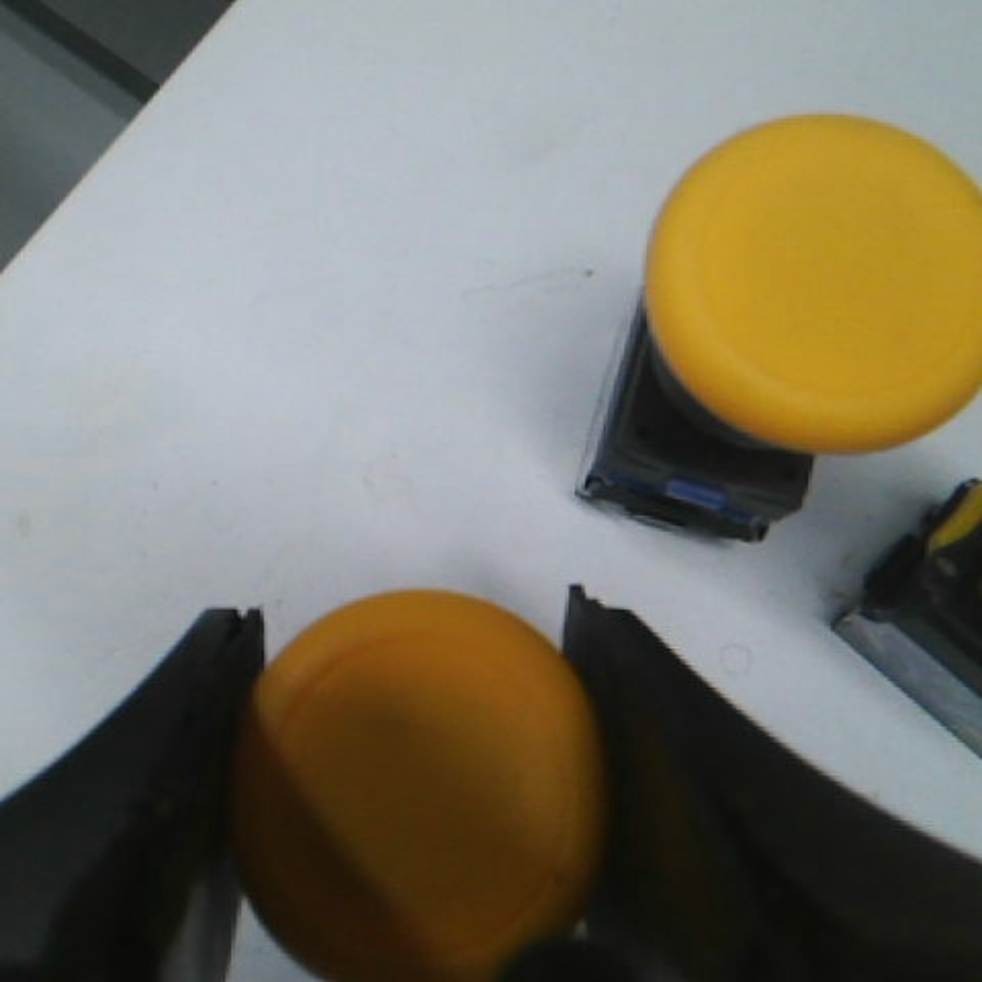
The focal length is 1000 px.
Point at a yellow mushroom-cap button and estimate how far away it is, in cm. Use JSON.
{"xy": [420, 772], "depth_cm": 9.8}
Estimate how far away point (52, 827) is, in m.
0.074
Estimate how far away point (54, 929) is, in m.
0.060
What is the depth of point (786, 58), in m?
0.199
